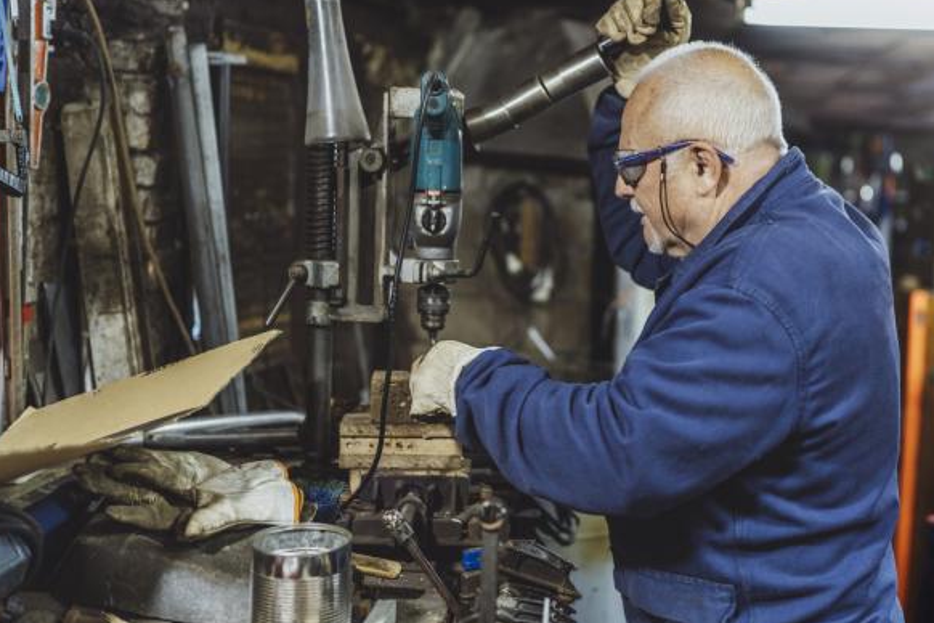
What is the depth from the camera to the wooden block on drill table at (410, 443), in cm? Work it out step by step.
Opposite edges: (338, 441), (460, 446)
Physical span parallel to the image plane ≈ 23.3 cm
Apparent span = √((460 - 338)² + (446 - 441)²) = 122 px
Focal length ≈ 1080 px
Depth = focal length × physical span / apparent span = 1080 × 23.3 / 122 = 206.3 cm
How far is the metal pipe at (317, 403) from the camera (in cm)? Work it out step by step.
Opposite edges: (319, 323), (318, 466)
Physical span parallel to the image plane ≈ 33.6 cm
Apparent span = √((319 - 318)² + (466 - 323)²) = 143 px
Depth = focal length × physical span / apparent span = 1080 × 33.6 / 143 = 253.8 cm
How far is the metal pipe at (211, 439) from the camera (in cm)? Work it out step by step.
Opposite edges: (141, 445), (301, 438)
Physical span parallel to the image plane ≈ 38.3 cm
Apparent span = √((301 - 141)² + (445 - 438)²) = 160 px
Depth = focal length × physical span / apparent span = 1080 × 38.3 / 160 = 258.5 cm
